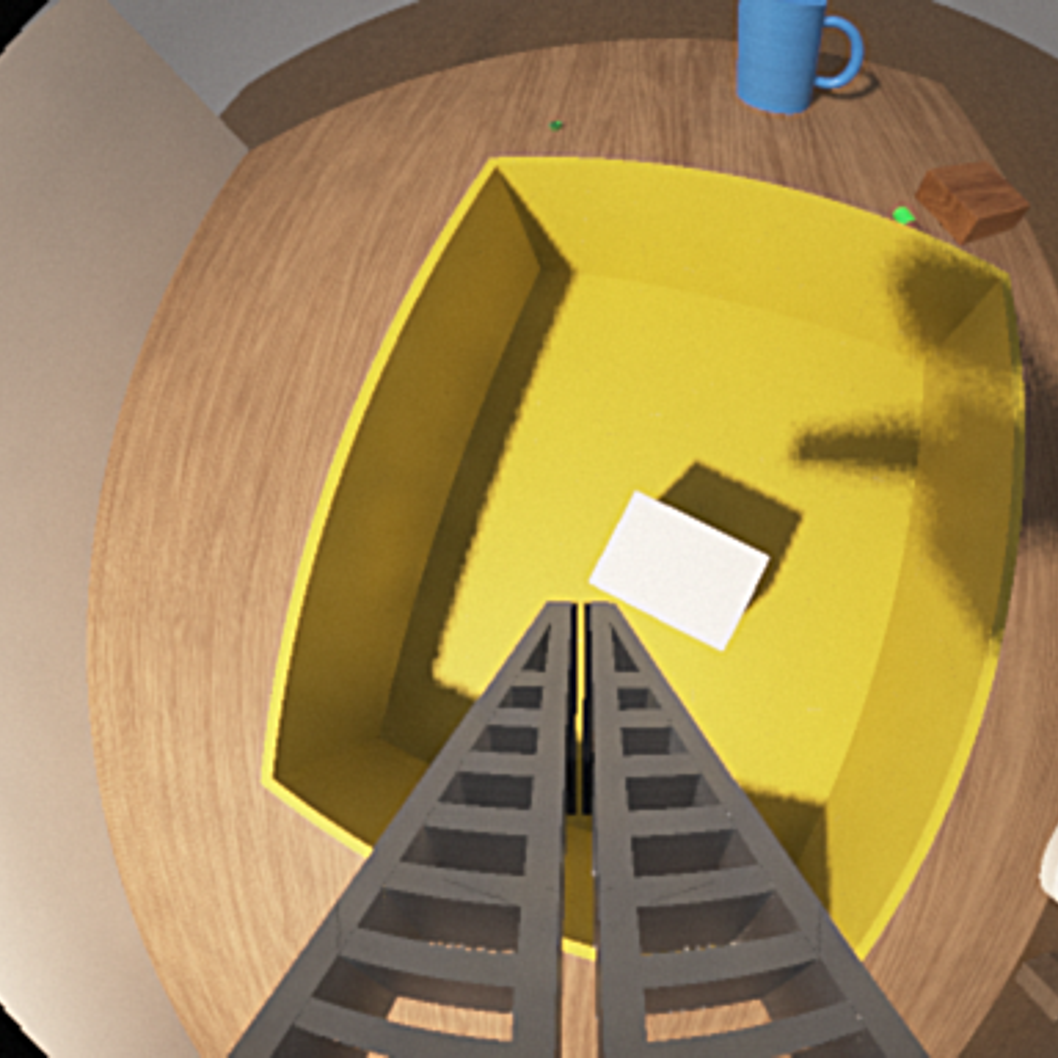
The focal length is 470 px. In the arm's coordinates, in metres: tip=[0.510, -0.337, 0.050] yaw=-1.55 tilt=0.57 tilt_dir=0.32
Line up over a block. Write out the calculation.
Block: at (679, 571)
Going straight down, the gripper lands at: (632, 614)
Gap right in the image ≈ 0.020 m
Gap up in the image ≈ 0.017 m
Image right, in the arm's axes = (cos(yaw), sin(yaw)) = (cos(-1.55), sin(-1.55)) = (0.021, -1.000)
Image up, in the arm's axes = (-sin(yaw), cos(yaw)) = (1.000, 0.021)
Move = gap right * image right + gap up * image up = 0.020 * (0.021, -1.000) + 0.017 * (1.000, 0.021) = (0.017, -0.020) m
New position = tip + move = (0.510, -0.337) + (0.017, -0.020) = (0.527, -0.357) m
Distance to move = sqrt(0.017^2 + (-0.020)^2) = 0.026 m
Lined up to begin with (within 0.02 m)? 0.026 >= 0.02, so no
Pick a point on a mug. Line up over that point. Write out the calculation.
Mug: at (786, 53)
Going straight down, the gripper lands at: (632, 614)
Gap right in the image ≈ 0.132 m
Gap up in the image ≈ 0.388 m
Image right, in the arm's axes = (cos(yaw), sin(yaw)) = (cos(-1.55), sin(-1.55)) = (0.021, -1.000)
Image up, in the arm's axes = (-sin(yaw), cos(yaw)) = (1.000, 0.021)
Move = gap right * image right + gap up * image up = 0.132 * (0.021, -1.000) + 0.388 * (1.000, 0.021) = (0.391, -0.124) m
New position = tip + move = (0.510, -0.337) + (0.391, -0.124) = (0.901, -0.461) m
Distance to move = sqrt(0.391^2 + (-0.124)^2) = 0.410 m
Lined up to begin with (within 0.02 m)? 0.410 >= 0.02, so no
